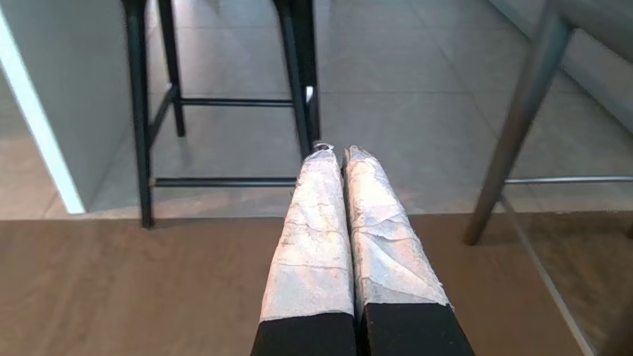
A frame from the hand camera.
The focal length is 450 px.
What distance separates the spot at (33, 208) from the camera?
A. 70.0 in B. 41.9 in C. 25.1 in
B. 41.9 in
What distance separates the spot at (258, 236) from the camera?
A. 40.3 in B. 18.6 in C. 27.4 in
A. 40.3 in
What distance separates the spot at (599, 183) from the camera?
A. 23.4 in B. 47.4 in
B. 47.4 in
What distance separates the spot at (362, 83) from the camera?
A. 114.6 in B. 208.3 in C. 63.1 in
C. 63.1 in
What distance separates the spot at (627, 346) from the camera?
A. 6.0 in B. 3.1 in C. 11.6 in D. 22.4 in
D. 22.4 in
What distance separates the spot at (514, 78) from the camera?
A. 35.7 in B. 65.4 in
B. 65.4 in
